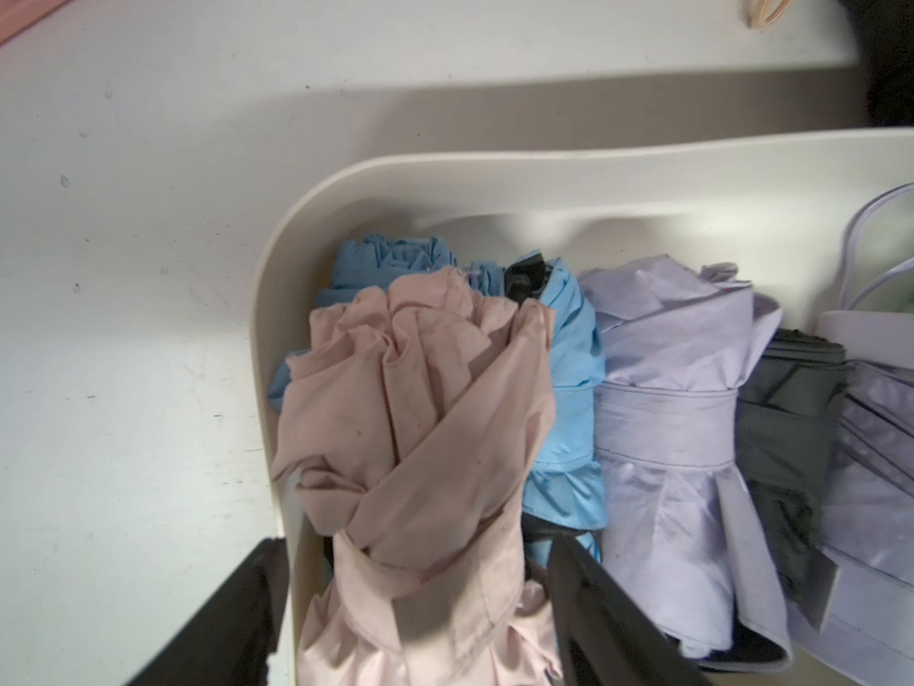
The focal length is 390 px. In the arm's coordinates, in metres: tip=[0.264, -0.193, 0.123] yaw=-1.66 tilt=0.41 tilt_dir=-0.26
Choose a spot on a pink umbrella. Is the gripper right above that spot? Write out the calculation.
Pink umbrella: pixel (412, 427)
Going straight down, the gripper lands at: (419, 548)
Error right in the picture ≈ -0.001 m
Error up in the picture ≈ 0.028 m
Picture right, in the arm's axes = (cos(yaw), sin(yaw)) = (cos(-1.66), sin(-1.66)) = (-0.089, -0.996)
Picture up, in the arm's axes = (-sin(yaw), cos(yaw)) = (0.996, -0.089)
Move = error right × picture right + error up × picture up = -0.001 × (-0.089, -0.996) + 0.028 × (0.996, -0.089) = (0.028, -0.001) m
New position = tip + move = (0.264, -0.193) + (0.028, -0.001) = (0.292, -0.194) m
Length of the move = √(0.028² + (-0.001)²) = 0.028 m
Lined up (within 0.02 m)? 0.028 ≥ 0.02, so no
